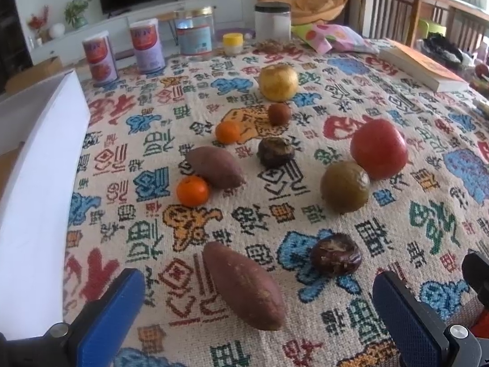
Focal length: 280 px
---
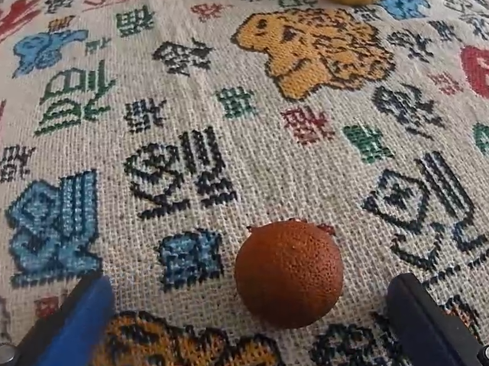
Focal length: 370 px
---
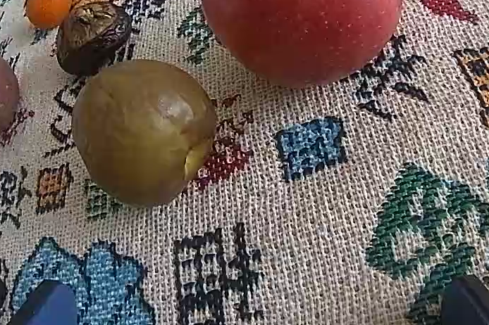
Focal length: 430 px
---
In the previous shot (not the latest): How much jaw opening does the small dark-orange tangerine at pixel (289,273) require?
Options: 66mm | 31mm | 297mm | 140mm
31mm
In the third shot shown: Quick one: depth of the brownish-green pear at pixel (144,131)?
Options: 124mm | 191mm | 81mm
124mm
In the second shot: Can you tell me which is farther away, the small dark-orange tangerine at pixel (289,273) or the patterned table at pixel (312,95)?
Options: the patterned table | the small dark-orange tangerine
the patterned table
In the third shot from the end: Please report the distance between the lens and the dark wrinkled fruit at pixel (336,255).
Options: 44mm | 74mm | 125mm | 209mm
209mm
